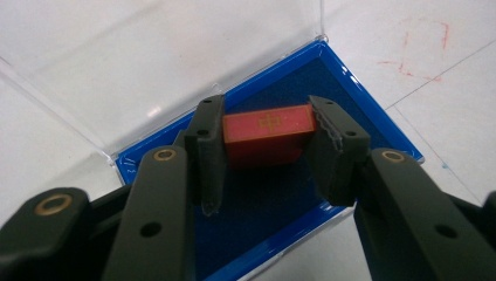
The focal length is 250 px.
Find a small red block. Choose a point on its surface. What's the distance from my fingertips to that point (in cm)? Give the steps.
Where the fingertips would meet: at (259, 129), depth ≈ 10.8 cm
Small red block: at (268, 134), depth ≈ 9.2 cm
Ahead = object depth - fingertip depth = 9.2 - 10.8 = -1.6 cm
Right of the fingertips ≈ 0.3 cm
Down from the fingertips ≈ 0.2 cm
Total distance = √(ahead² + right² + down²) = √((-1.6)² + 0.3² + 0.2²) = 1.6 cm
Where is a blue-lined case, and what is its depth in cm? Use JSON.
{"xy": [351, 88], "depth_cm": 13.6}
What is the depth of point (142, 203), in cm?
6.0
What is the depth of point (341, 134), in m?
0.08
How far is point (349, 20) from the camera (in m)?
0.17
